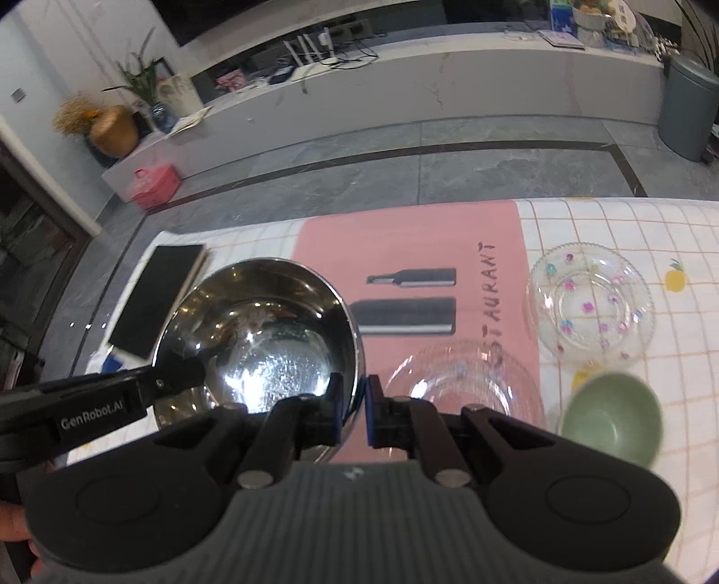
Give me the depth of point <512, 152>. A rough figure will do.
In camera coordinates, point <512, 152> has a depth of 1.00 m.
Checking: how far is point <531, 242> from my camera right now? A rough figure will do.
The estimated depth of point <531, 242> from the camera is 0.35 m.
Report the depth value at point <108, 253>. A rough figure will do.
Looking through the camera, point <108, 253> is about 1.65 m away.
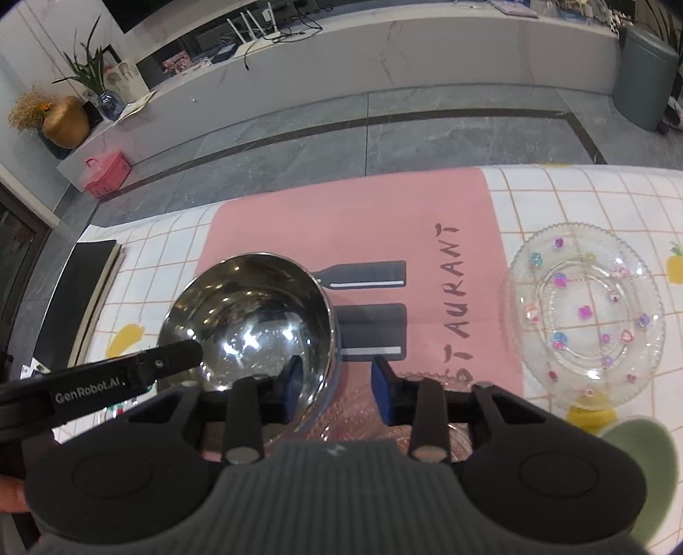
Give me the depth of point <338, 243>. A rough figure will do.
In camera coordinates, point <338, 243> has a depth of 0.28 m.
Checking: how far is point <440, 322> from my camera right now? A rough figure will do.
The estimated depth of point <440, 322> from the camera is 0.22 m.
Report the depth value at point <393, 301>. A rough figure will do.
Looking through the camera, point <393, 301> is about 0.24 m away.
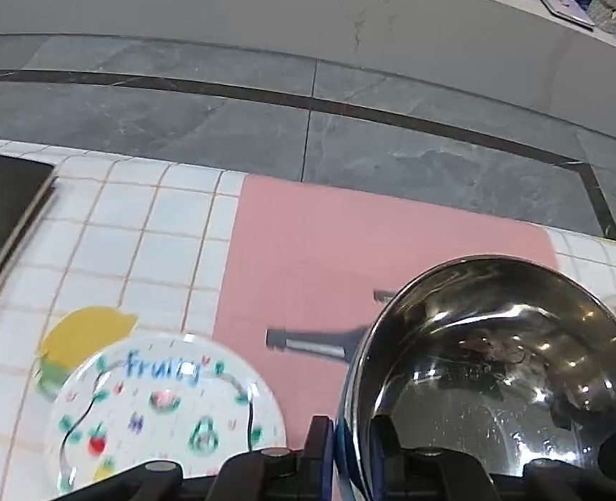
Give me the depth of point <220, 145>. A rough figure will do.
In camera coordinates, point <220, 145> has a depth of 1.12 m.
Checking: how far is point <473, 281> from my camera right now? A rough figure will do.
The estimated depth of point <473, 281> from the camera is 0.18 m.
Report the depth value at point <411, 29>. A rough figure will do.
Looking through the camera, point <411, 29> is about 1.31 m away.
